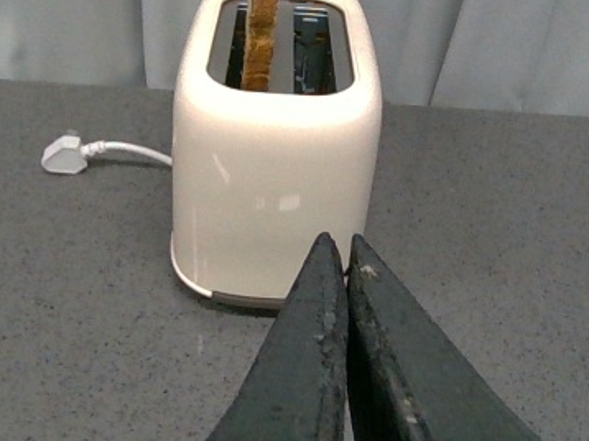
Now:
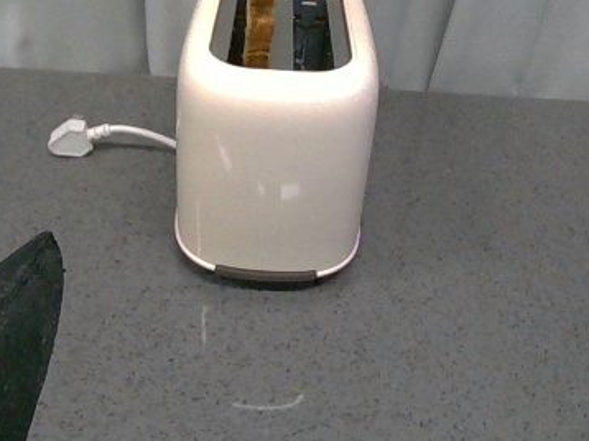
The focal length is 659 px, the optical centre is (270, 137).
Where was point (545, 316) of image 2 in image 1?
[552, 346]
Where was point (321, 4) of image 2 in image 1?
[322, 20]
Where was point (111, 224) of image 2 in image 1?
[105, 246]
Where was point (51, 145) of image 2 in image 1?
[45, 162]
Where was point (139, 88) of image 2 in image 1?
[135, 101]
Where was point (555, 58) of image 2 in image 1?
[560, 73]
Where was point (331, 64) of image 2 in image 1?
[333, 85]
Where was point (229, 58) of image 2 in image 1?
[227, 77]
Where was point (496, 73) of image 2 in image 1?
[500, 88]
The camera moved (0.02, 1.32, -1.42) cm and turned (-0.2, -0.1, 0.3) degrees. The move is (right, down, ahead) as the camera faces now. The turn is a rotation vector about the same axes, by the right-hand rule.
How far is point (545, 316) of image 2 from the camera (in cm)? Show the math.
Match in image 1: (552, 346)
Lens distortion: small
With the camera's turn undone = (552, 346) rotated by (0.2, 0.1, -0.3) degrees = (554, 342)
Disparity in y = 342 − 316 = 26 px
Pixels from centre = 342 − 137 = 205 px
Depth = (focal length × move down − pixels from centre × move ahead) ÷ disparity = (659 × 1.32 − 205 × (-1.42)) ÷ 26 = (869.88 − (-291.1)) ÷ 26 = 1160.98 ÷ 26 = 44.7 cm
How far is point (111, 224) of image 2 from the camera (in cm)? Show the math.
Match in image 1: (105, 246)
Lens distortion: small
With the camera's turn undone = (105, 246) rotated by (0.2, 0.1, -0.3) degrees = (107, 244)
Disparity in y = 244 − 224 = 20 px
Pixels from centre = 244 − 137 = 107 px
Depth = (focal length × move down − pixels from centre × move ahead) ÷ disparity = (659 × 1.32 − 107 × (-1.42)) ÷ 20 = (869.88 − (-151.94)) ÷ 20 = 1021.82 ÷ 20 = 51.1 cm
